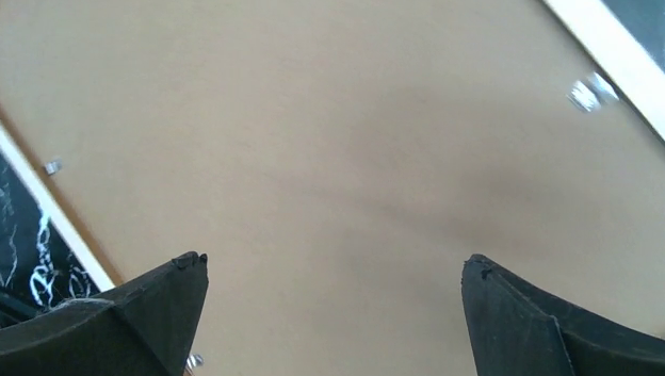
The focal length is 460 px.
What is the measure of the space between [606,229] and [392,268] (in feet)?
0.340

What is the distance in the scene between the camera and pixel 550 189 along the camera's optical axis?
205 mm

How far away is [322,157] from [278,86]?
0.045 m

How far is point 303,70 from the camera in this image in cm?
24.7

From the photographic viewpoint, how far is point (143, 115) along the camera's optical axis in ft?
0.975

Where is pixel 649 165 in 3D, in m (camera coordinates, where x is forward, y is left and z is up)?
(0.187, -0.133, 0.010)

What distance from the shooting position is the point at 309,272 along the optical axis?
10.42 inches

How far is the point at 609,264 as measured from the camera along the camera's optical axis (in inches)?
7.88

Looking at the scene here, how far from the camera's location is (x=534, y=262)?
0.702 feet

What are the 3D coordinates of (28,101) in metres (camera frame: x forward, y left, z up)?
(0.339, 0.215, 0.061)

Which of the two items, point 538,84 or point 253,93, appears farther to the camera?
point 253,93

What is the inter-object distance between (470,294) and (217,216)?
186 millimetres

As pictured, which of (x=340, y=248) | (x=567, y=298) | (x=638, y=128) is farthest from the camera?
(x=340, y=248)

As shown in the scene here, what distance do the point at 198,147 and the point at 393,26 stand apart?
0.135 m

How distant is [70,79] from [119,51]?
4.9 centimetres

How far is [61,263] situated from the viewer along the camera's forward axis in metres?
0.373

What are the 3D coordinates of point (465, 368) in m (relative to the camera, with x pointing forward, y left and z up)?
(0.236, -0.070, -0.095)

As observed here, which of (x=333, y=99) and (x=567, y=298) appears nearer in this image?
(x=567, y=298)

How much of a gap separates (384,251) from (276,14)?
13.7cm

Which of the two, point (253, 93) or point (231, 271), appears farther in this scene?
point (231, 271)

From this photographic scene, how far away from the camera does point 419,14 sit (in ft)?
0.719

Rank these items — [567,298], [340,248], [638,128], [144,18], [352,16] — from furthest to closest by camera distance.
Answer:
[144,18] > [340,248] > [352,16] > [567,298] > [638,128]

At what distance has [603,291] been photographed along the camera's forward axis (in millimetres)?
202
